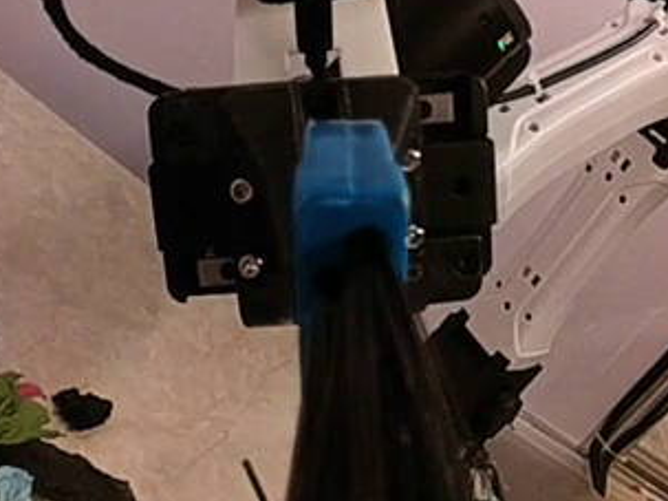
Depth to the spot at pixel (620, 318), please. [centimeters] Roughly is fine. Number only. 81
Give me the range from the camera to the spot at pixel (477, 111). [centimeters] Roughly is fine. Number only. 23
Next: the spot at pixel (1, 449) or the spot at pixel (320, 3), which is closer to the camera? spot at pixel (320, 3)
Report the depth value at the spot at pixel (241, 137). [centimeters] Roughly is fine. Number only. 21
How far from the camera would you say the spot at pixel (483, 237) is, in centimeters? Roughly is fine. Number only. 23
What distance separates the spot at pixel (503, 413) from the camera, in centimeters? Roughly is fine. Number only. 58
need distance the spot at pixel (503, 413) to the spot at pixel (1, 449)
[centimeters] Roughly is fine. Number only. 36
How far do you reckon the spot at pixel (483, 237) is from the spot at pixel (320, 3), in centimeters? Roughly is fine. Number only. 9
